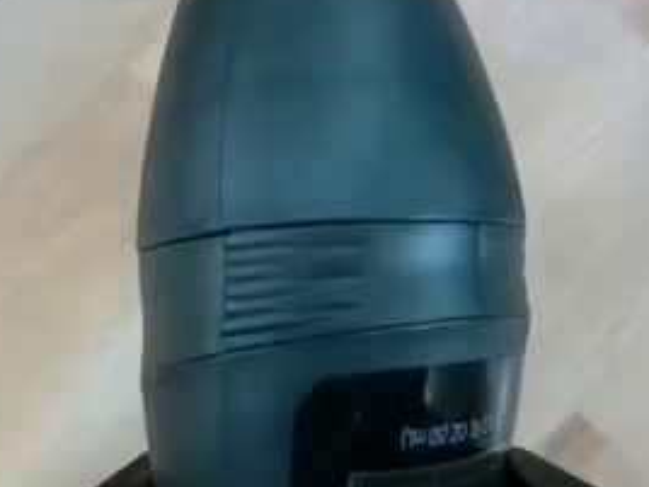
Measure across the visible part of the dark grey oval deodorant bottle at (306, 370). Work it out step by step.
True size ≈ 4.2 cm
Edge pixels: (143, 376), (518, 363)
Size in pixels = √((518 − 143)² + (376 − 363)²) = 375 px
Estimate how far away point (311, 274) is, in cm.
7.8
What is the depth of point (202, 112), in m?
0.082
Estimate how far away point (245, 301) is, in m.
0.079
